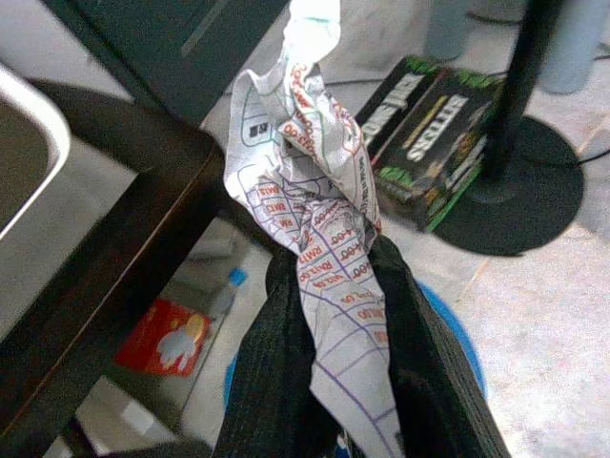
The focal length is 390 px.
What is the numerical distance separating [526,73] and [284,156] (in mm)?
508

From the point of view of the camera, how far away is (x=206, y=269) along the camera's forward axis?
2.642ft

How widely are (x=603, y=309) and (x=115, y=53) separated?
0.955 metres

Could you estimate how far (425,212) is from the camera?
616mm

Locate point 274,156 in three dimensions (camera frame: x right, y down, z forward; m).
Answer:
(-0.006, -0.016, 0.086)

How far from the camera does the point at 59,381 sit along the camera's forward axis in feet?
1.030

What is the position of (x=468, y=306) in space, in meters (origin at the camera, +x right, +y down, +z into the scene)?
(0.272, 0.129, 0.635)

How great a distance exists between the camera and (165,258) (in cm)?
35.4

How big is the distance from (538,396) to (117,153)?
0.644 meters

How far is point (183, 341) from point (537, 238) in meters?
0.621

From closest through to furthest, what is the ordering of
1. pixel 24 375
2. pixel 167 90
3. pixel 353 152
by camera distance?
pixel 353 152 → pixel 24 375 → pixel 167 90

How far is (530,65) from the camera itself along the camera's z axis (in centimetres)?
46.3

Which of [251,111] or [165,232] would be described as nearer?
[251,111]

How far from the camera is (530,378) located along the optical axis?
57.4 cm

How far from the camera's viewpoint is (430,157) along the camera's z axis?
57.4cm

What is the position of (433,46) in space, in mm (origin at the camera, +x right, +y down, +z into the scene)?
(277, -389, 817)

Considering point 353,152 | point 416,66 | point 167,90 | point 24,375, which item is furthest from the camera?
point 167,90

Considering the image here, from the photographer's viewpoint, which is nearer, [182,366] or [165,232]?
[165,232]

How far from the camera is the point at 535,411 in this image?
557 millimetres

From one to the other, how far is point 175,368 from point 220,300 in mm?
149

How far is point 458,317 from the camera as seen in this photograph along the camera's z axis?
2.075ft

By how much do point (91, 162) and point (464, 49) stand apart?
785mm

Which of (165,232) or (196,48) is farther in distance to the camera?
(196,48)
